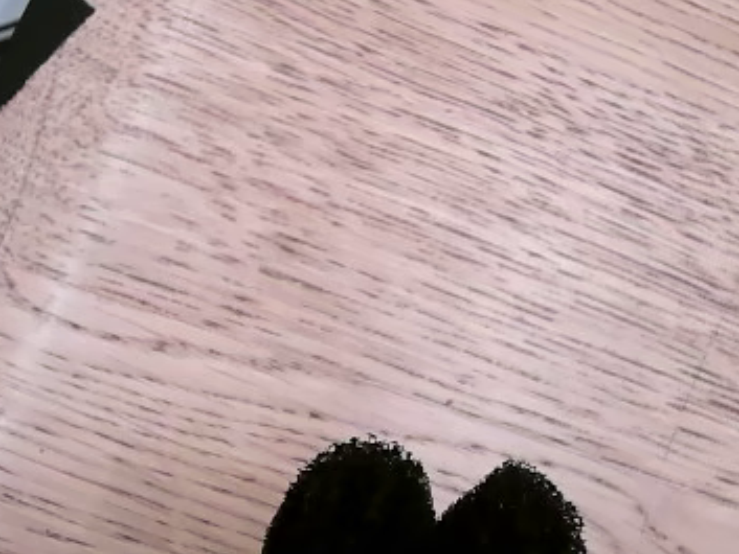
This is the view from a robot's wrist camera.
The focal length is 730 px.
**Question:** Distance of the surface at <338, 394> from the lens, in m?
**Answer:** About 0.125 m from the camera.

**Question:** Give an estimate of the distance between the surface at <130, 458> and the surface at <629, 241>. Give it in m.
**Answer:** I'd say 0.098 m.

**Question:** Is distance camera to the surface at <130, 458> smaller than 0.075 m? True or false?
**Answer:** false

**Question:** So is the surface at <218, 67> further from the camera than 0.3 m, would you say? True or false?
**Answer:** false

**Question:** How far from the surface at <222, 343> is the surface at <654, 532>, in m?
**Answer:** Somewhere around 0.084 m.

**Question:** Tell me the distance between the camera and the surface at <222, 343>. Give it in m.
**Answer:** Roughly 0.122 m from the viewpoint.

